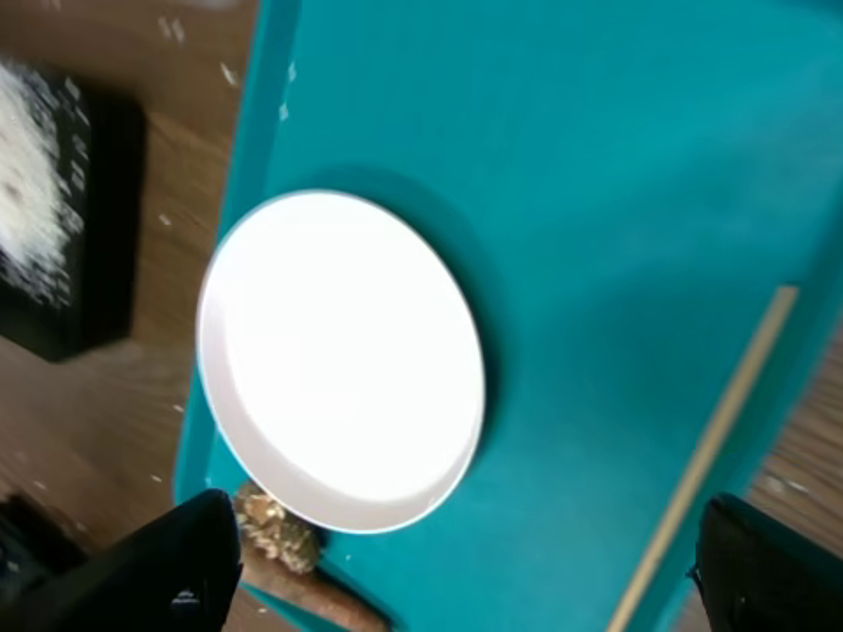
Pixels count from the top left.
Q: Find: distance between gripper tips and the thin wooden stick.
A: about 19.8 cm
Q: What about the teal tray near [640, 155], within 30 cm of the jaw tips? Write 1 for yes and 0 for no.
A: 1
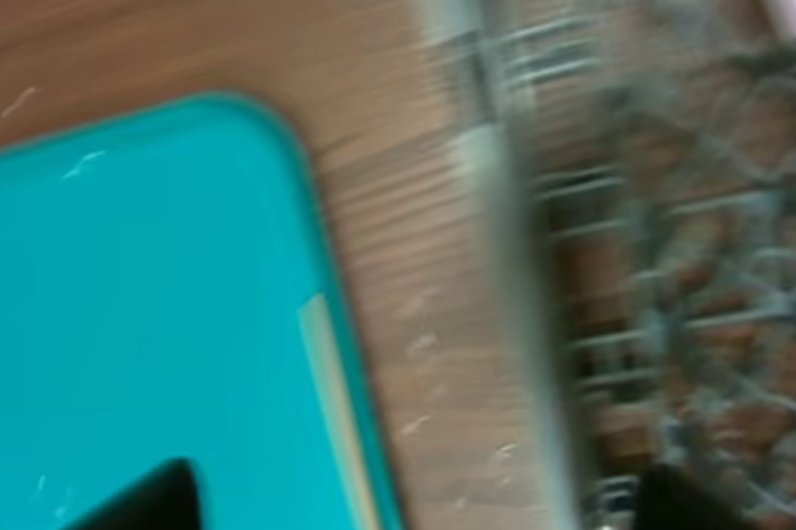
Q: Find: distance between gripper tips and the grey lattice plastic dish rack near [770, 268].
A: about 24.5 cm
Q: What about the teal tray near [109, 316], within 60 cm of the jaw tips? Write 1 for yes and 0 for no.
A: 1
